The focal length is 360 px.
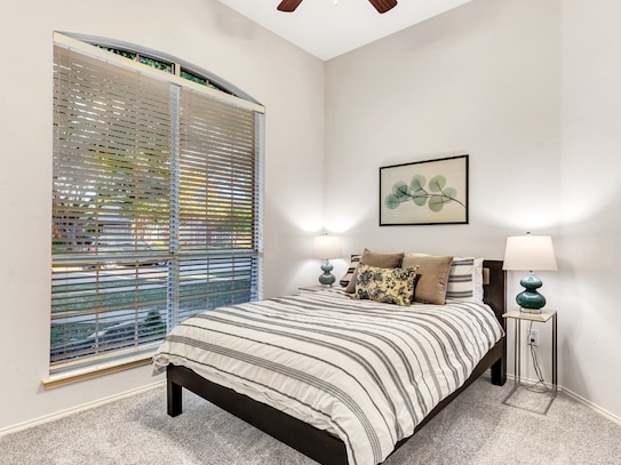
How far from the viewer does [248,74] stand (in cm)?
353

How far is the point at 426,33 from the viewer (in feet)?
11.5

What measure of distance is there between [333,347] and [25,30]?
2.60 meters

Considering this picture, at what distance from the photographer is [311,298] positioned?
9.55 ft

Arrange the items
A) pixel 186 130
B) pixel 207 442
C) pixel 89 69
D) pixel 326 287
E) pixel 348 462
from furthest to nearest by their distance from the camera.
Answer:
pixel 326 287
pixel 186 130
pixel 89 69
pixel 207 442
pixel 348 462

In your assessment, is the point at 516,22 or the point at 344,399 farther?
the point at 516,22

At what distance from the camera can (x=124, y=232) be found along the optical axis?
2711 mm

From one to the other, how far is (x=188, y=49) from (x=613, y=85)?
310 centimetres

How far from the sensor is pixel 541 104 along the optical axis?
2.80 m

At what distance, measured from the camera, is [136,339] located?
2825 millimetres

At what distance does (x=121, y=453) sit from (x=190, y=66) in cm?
282

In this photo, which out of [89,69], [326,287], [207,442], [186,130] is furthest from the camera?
[326,287]

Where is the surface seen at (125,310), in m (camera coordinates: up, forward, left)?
(-0.58, 2.74, 1.38)

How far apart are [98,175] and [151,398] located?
5.35 ft

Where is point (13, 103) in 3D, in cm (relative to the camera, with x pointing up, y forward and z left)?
(76, 220, 176)

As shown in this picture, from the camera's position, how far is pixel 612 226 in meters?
2.30

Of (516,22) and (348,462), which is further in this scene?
(516,22)

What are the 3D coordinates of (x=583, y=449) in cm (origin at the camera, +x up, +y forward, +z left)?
(-117, 191, -147)

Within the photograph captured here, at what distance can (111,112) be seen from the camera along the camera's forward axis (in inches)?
104

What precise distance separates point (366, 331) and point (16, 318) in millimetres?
2088

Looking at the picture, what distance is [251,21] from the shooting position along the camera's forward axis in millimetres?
3542

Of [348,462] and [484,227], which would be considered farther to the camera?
[484,227]

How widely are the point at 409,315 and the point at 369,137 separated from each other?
230 centimetres
